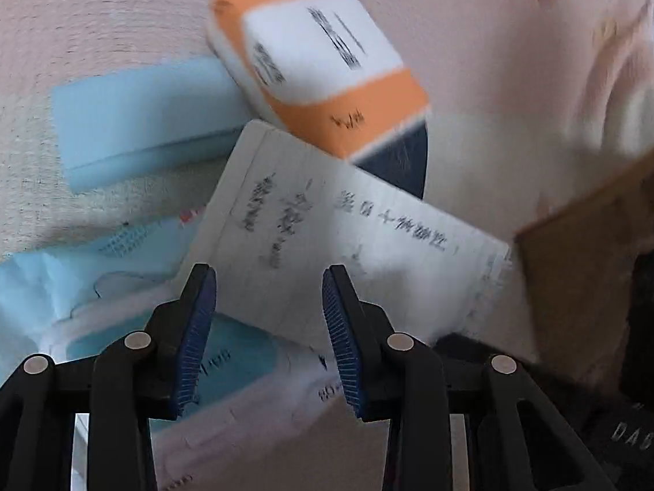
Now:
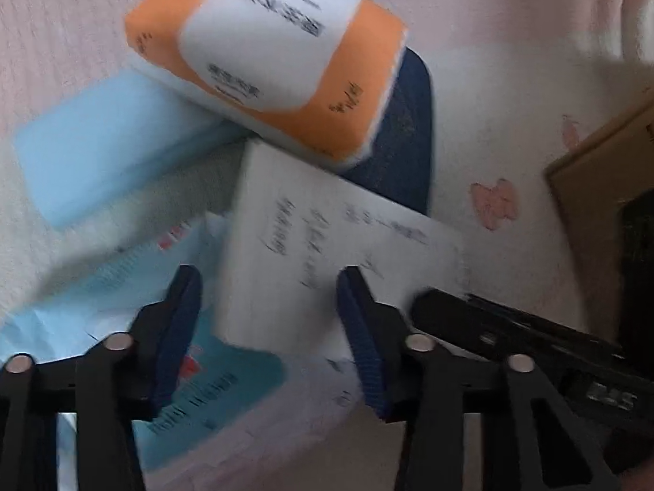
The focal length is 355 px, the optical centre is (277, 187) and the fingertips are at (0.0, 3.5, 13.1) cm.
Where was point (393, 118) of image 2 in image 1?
[392, 153]
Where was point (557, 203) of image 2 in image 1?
[524, 263]
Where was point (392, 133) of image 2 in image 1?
[388, 165]
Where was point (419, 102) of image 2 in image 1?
[416, 150]
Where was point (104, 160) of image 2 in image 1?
[134, 135]
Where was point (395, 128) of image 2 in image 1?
[391, 162]
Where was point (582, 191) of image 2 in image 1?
[549, 253]
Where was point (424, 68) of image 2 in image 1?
[424, 124]
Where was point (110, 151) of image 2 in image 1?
[141, 129]
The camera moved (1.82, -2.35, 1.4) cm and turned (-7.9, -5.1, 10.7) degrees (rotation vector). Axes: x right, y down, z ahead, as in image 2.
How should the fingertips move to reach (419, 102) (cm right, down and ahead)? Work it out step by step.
Same point in image 1: (416, 150)
Lens distortion: noticeable, but triangulation still works here
Corrected for the turn = (416, 150) rotated by (7.9, 5.1, -10.7) degrees = (444, 67)
Shift in y = 67 − 102 = -35 px
Pixels from centre = 67 − 187 = -120 px
Depth = (focal length × move down − pixels from centre × move ahead) / shift = (355 × (-2.35) − (-120) × 1.4) / (-35) = (-834.25 − (-168)) / (-35) = -666.25 / (-35) = 19.0 cm
Right of the camera ≈ 8.2 cm
Down from the camera ≈ -4.9 cm
From the fingertips = (right, down, depth) − fingertips = (8.2, -4.9, 19.0) − (0.0, 3.5, 13.1) = (8.2, -8.4, 5.9) cm
Is that point where the fingertips would close? no
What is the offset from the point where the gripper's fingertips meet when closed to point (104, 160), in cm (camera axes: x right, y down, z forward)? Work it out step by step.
Same point in image 1: (134, 135)
Lens distortion: too large to triangulate
Depth ≈ 15.0 cm
Right of the camera ≈ -8.0 cm
Down from the camera ≈ -1.3 cm
From the fingertips = (right, down, depth) − fingertips = (-8.0, -1.3, 15.0) − (0.0, 3.5, 13.1) = (-8.0, -4.8, 1.9) cm
Is that point where the fingertips would close? no
